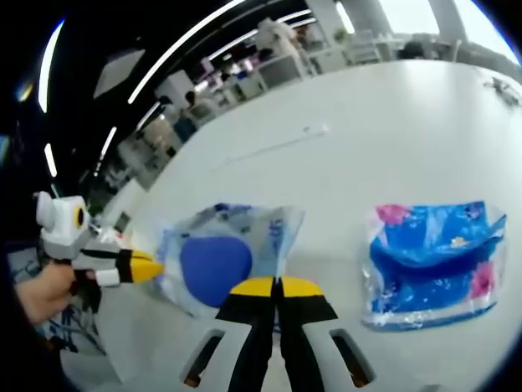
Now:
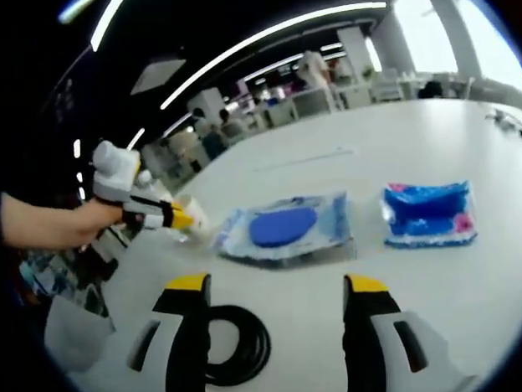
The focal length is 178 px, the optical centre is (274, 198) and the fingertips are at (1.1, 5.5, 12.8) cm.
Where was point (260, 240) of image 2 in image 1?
[193, 287]
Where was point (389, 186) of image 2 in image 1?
[378, 215]
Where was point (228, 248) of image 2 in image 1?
[168, 292]
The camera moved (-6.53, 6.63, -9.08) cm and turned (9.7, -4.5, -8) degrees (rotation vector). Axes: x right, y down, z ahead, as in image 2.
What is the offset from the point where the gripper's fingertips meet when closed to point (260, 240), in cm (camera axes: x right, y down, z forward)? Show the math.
Same point in image 1: (193, 287)
Lens distortion: too large to triangulate
Depth: about 24.2 cm
Right of the camera = (x - centre x) * depth / focal length = (260 - 274) * 24.2 / 178 = -1.9 cm
Down from the camera = (y - centre y) * depth / focal length = (240 - 198) * 24.2 / 178 = 5.7 cm
From the fingertips = (right, down, depth) - fingertips = (-1.9, 5.7, 24.2) - (1.1, 5.5, 12.8) = (-3.0, 0.2, 11.4) cm
Would closing now pinch that exact spot? no
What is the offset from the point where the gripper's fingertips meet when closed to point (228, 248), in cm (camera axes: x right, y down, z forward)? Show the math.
Same point in image 1: (168, 292)
Lens distortion: too large to triangulate
Depth: about 25.8 cm
Right of the camera: about -7.0 cm
Down from the camera: about 7.5 cm
From the fingertips = (right, down, depth) - fingertips = (-7.0, 7.5, 25.8) - (1.1, 5.5, 12.8) = (-8.1, 2.0, 13.0) cm
Would closing now pinch that exact spot? no
